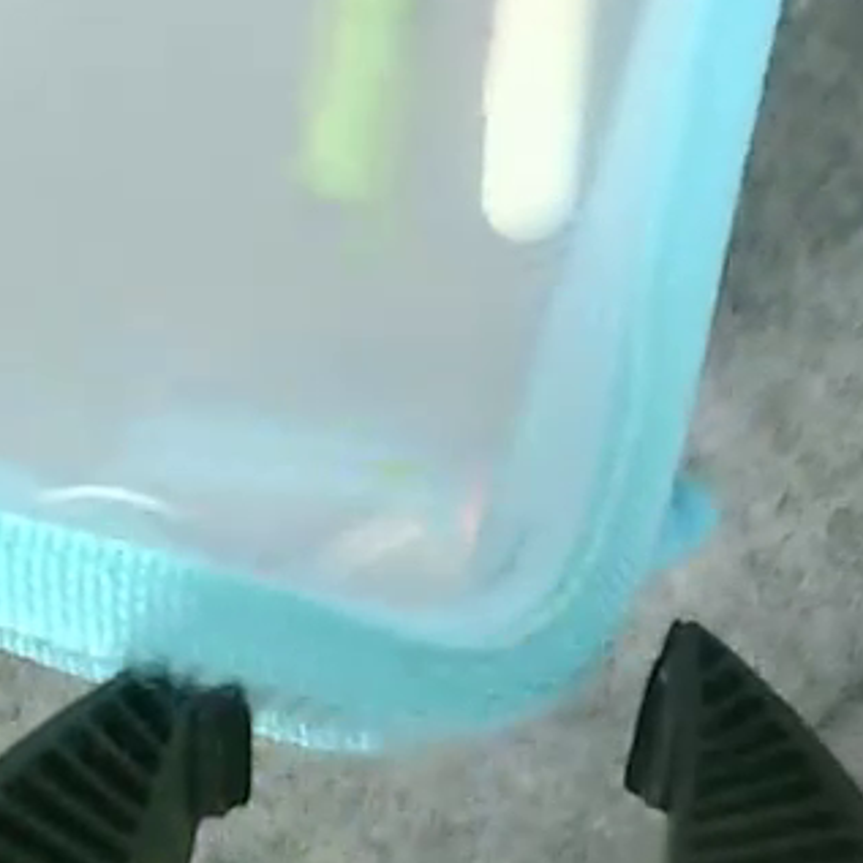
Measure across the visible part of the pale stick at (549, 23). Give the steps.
Actual size ≈ 1.6 cm
Opposite edges: (494, 18), (591, 27)
Size in the image = √((591 - 494)² + (27 - 18)²) = 97 px
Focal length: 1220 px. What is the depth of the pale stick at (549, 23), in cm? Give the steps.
Distance = focal length × actual size / size in the image = 1220 × 1.6 / 97 = 20.1 cm
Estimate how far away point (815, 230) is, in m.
0.224
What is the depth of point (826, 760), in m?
0.106
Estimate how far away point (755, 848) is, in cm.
9.6
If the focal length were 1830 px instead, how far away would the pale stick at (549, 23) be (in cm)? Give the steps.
Distance = focal length × actual size / size in the image = 1830 × 1.6 / 97 = 30.2 cm
